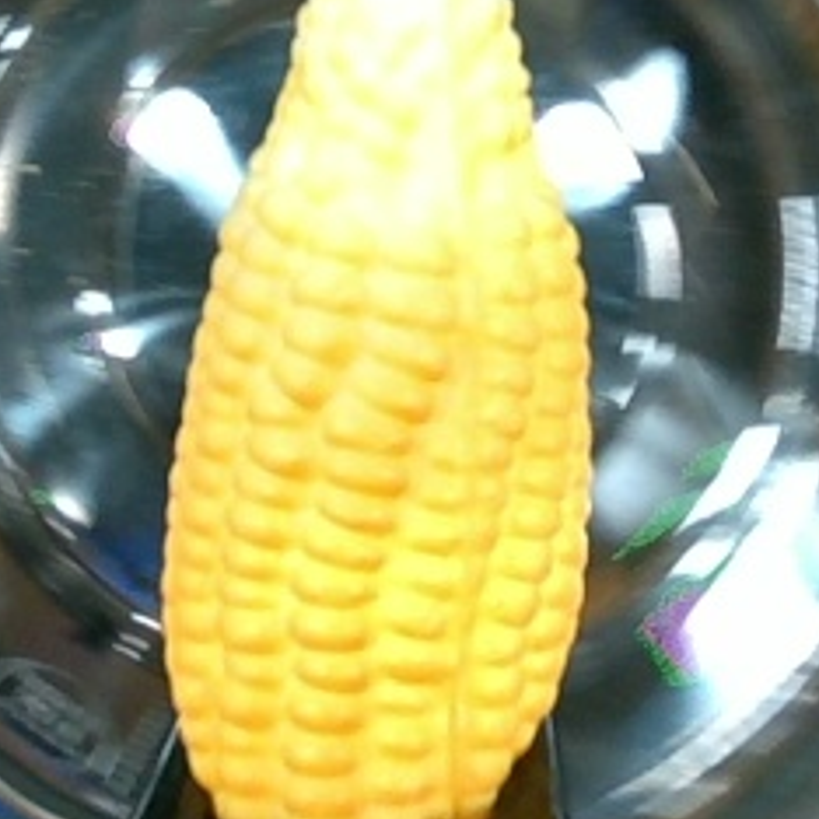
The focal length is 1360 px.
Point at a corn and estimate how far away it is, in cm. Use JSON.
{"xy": [383, 446], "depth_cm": 12.5}
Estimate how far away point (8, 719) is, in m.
0.234
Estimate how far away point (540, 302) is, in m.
0.128
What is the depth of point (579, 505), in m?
0.137
